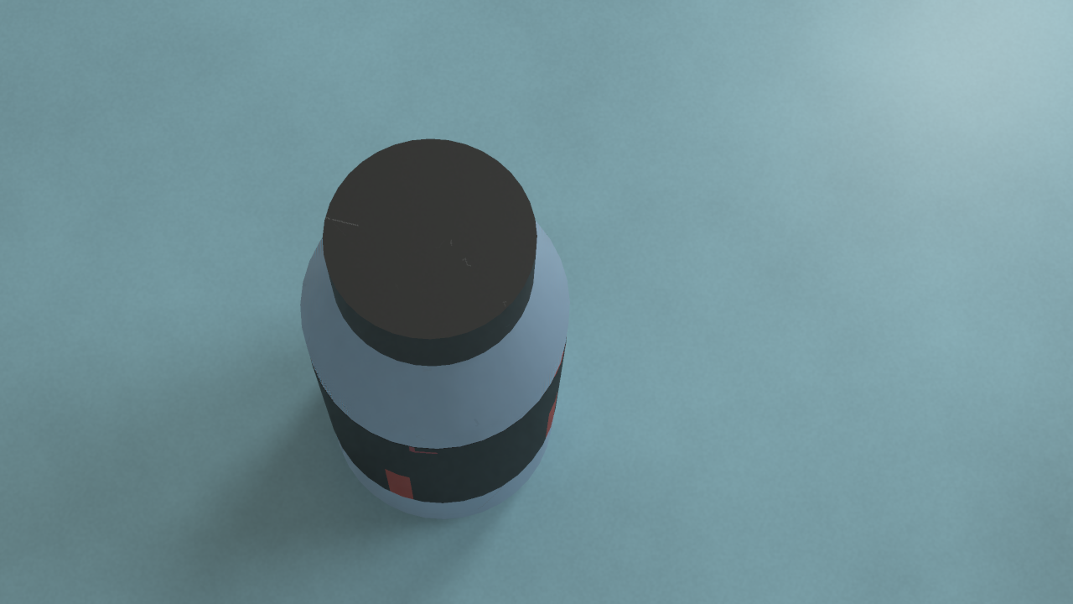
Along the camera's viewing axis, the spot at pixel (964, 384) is 327 mm out.
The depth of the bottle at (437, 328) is 229 mm.
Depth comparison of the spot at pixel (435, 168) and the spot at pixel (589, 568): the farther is the spot at pixel (589, 568).
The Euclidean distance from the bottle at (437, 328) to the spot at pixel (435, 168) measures 24 mm.
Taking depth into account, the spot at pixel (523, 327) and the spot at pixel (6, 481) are 123 mm apart.
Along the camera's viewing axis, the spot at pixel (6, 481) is 315 mm out.
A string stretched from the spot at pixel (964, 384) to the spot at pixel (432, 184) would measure 138 mm.
